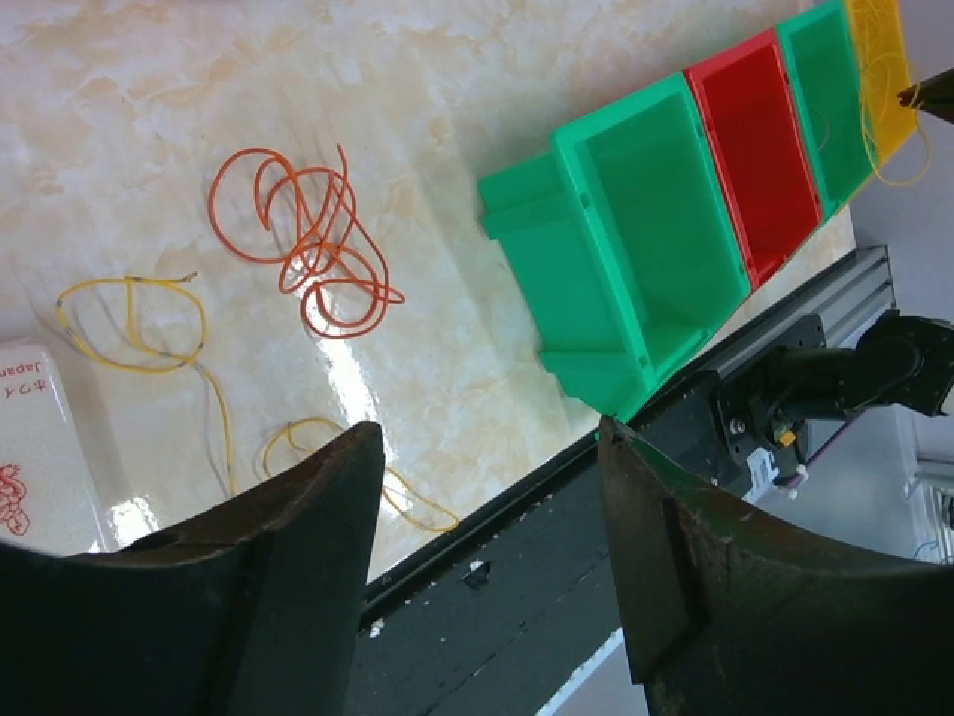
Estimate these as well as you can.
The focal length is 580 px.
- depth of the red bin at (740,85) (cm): 41
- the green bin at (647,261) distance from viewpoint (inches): 16
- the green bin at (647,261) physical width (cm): 13
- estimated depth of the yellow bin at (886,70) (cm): 51
